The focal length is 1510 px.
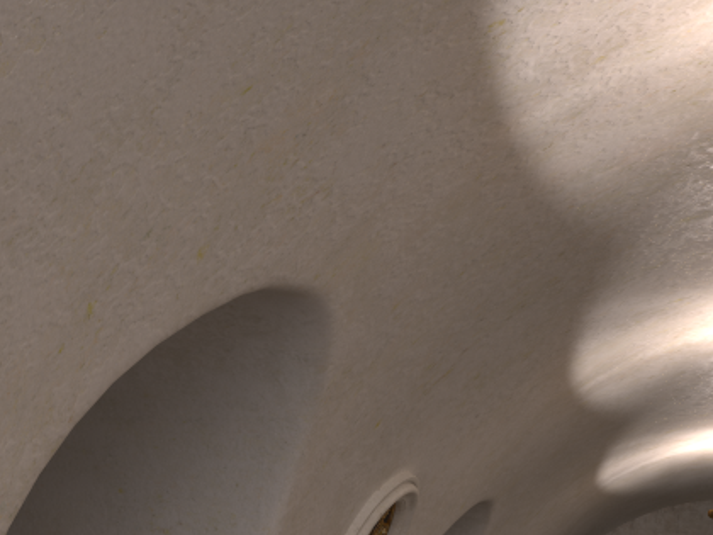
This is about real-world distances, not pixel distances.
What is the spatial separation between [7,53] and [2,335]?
0.81m

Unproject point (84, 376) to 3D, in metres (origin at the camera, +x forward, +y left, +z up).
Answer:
(4.11, 0.73, -0.29)

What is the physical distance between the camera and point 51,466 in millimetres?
6574

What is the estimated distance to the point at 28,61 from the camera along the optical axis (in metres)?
3.15

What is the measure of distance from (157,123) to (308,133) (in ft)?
2.46

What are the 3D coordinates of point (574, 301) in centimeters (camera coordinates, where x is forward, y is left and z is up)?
(784, -114, -18)

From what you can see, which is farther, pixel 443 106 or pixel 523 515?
pixel 523 515

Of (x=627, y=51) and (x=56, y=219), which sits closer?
(x=56, y=219)

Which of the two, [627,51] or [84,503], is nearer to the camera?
[627,51]

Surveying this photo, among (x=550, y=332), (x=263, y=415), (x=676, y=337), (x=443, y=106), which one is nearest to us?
(x=443, y=106)

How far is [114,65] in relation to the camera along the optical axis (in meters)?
3.41

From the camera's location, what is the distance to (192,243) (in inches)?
168

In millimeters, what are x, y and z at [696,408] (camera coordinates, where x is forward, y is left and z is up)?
(12206, -2805, -1158)

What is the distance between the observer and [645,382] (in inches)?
420

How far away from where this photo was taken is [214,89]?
3.82 m

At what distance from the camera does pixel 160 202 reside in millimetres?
3977

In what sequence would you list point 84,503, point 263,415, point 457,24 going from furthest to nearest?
1. point 84,503
2. point 263,415
3. point 457,24

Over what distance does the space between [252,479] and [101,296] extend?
2542 millimetres

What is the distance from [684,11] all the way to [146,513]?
318 cm

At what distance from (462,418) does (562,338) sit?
722 millimetres

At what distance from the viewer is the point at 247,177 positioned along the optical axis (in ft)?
14.1

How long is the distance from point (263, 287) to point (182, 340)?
43.7 inches

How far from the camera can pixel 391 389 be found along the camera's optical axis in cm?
688
